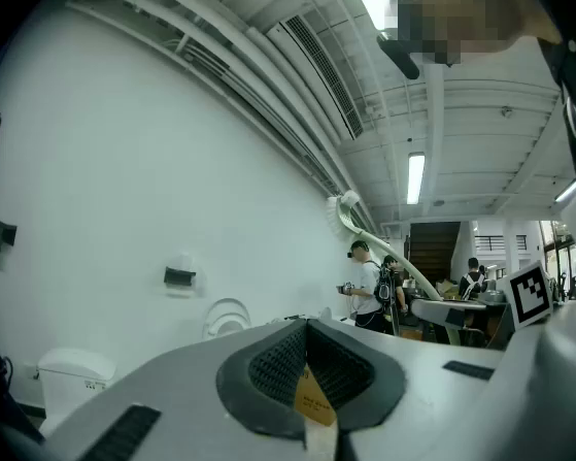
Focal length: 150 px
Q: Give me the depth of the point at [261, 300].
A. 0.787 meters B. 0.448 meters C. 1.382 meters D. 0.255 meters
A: C
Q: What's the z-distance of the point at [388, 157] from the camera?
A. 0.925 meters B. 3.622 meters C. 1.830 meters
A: C
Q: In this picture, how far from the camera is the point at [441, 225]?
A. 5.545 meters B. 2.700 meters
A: B
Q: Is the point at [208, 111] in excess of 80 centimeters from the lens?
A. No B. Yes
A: B
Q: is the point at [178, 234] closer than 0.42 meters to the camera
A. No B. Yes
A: A
